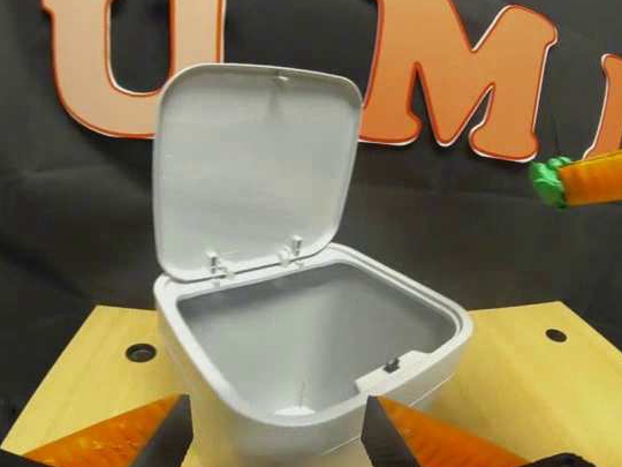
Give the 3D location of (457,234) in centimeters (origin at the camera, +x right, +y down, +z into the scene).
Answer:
(28.2, 0.2, 67.1)

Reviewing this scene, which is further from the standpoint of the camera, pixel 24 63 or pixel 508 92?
pixel 508 92

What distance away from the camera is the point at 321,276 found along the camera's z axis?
1.397 ft

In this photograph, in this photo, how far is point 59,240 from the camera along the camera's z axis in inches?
22.12

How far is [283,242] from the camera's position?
1.291 feet

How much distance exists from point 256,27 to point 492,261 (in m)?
0.665

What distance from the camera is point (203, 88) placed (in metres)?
0.255

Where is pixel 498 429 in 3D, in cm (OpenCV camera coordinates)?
(31.5, 35.5, 46.7)

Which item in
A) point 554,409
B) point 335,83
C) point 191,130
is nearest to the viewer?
point 191,130

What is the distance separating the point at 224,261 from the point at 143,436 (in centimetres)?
26.2

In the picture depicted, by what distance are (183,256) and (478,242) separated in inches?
22.97

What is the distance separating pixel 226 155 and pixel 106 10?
1.225 feet

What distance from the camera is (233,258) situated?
0.362 meters

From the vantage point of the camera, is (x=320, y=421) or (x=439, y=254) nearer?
(x=320, y=421)

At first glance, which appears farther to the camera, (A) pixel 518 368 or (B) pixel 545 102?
(A) pixel 518 368

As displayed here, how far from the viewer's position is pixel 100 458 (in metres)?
0.078

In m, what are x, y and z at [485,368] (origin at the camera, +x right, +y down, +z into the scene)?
(0.347, 0.293, 0.623)

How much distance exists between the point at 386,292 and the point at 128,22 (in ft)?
1.747

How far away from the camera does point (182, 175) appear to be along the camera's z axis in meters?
0.284

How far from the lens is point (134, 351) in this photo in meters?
0.607

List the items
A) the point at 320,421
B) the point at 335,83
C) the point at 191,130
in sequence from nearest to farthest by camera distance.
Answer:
1. the point at 320,421
2. the point at 191,130
3. the point at 335,83

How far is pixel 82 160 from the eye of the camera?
1.653 ft

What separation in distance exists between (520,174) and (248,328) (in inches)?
22.36
